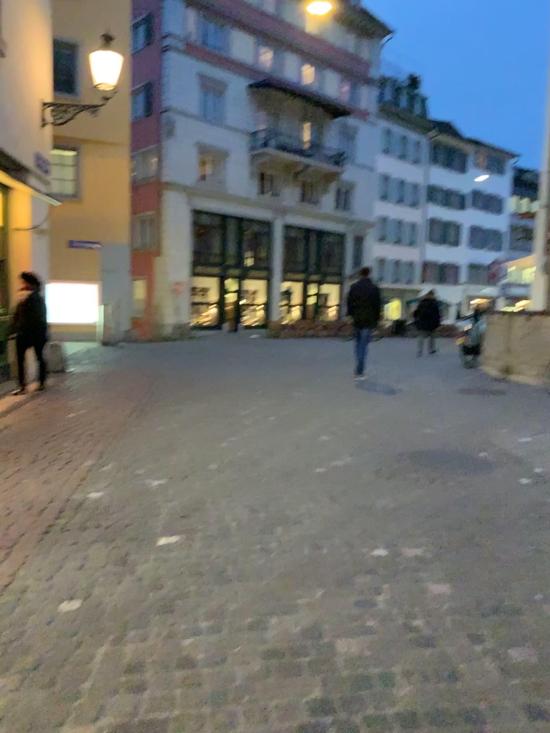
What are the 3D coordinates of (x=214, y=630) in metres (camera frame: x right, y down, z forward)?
(-0.23, 1.07, 2.40)

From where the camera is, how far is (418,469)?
4734 mm

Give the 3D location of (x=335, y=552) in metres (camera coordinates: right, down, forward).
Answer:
(0.32, 1.00, 3.13)

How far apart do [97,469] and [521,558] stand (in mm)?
3000

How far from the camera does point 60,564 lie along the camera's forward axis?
9.98 feet

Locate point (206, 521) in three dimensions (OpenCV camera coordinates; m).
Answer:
(-0.40, 0.96, 3.57)

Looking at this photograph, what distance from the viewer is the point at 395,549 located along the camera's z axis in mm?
3191

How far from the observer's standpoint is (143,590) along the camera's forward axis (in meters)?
2.75

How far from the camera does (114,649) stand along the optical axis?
2283 millimetres

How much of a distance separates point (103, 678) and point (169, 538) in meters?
1.23

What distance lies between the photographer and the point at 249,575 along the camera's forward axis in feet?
9.43

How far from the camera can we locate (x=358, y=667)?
2141mm

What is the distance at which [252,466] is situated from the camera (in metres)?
4.69

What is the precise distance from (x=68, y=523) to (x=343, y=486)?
5.98 ft

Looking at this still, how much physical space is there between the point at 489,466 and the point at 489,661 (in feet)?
9.62

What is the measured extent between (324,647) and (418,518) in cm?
158

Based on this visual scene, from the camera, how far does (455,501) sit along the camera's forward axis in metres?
4.05
